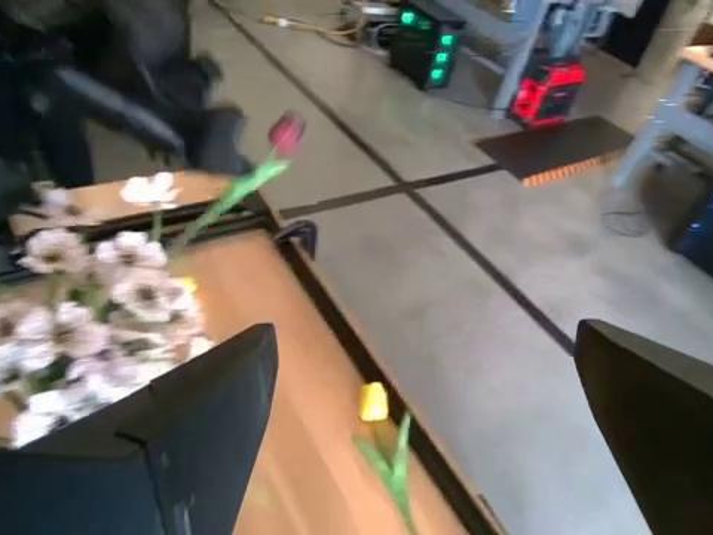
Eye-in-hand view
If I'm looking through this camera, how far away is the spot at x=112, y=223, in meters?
0.755

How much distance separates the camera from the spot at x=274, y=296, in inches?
28.1

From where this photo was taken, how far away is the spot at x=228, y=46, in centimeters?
342.4

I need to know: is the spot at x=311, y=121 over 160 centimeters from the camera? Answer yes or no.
yes

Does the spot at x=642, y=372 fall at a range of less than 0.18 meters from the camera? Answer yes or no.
yes

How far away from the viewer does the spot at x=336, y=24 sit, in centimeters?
405.8

